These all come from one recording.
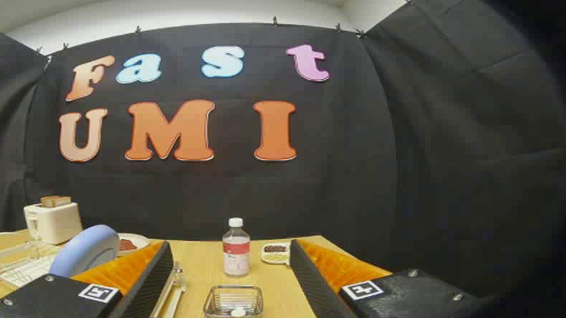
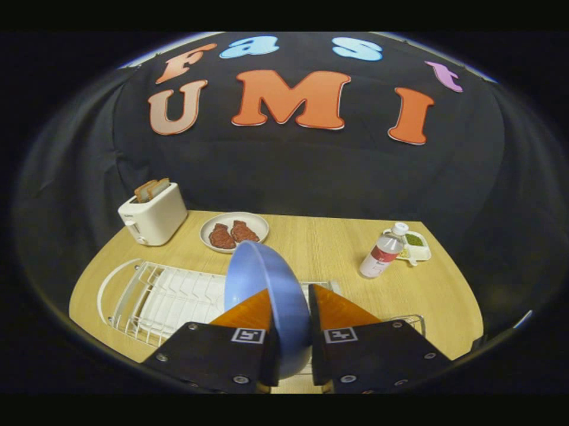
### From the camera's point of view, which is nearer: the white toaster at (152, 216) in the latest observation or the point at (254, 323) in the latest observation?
the point at (254, 323) in the latest observation

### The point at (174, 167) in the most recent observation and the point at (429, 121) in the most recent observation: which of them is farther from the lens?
the point at (174, 167) in the most recent observation

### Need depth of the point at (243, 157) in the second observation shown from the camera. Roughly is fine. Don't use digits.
fifty-seven centimetres

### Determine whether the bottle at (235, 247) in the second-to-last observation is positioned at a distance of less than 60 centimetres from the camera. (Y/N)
Y

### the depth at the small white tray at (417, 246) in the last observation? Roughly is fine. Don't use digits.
forty-eight centimetres

